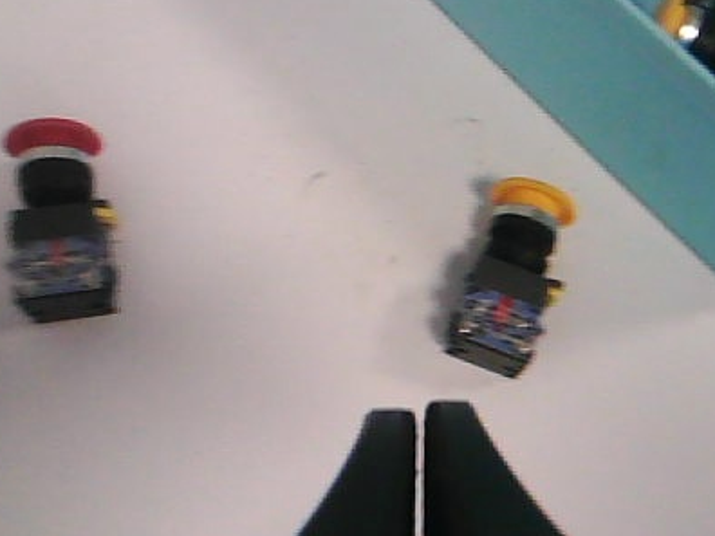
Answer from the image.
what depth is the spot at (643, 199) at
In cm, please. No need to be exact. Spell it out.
forty centimetres
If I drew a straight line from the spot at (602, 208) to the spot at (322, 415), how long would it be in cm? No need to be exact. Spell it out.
sixteen centimetres
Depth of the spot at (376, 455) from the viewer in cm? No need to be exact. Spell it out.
ten centimetres
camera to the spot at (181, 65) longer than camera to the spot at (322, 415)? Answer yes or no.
yes
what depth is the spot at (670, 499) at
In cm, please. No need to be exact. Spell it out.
thirty-five centimetres
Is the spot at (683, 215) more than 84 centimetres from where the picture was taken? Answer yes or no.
no
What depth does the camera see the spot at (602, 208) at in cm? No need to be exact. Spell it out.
forty centimetres
